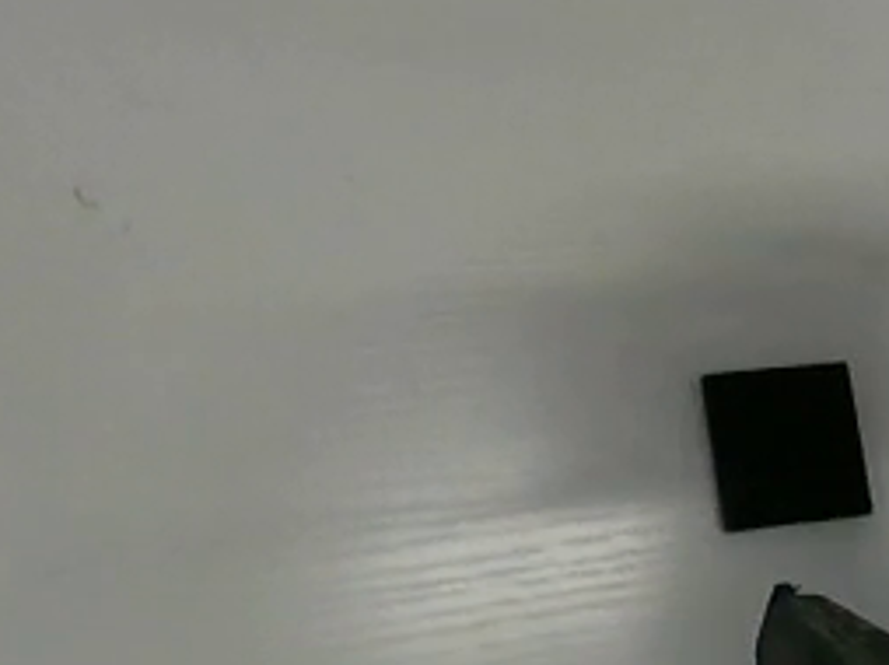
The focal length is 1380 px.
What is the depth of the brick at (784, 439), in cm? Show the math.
Actual size: about 4.8 cm
Edge pixels: (774, 368), (797, 524)
Apparent size = sqrt((797 - 774)^2 + (524 - 368)^2) = 158 px
Distance = focal length * actual size / apparent size = 1380 * 4.8 / 158 = 41.9 cm
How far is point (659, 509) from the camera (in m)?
0.404
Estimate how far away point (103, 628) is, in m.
0.367
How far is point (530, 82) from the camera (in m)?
0.417
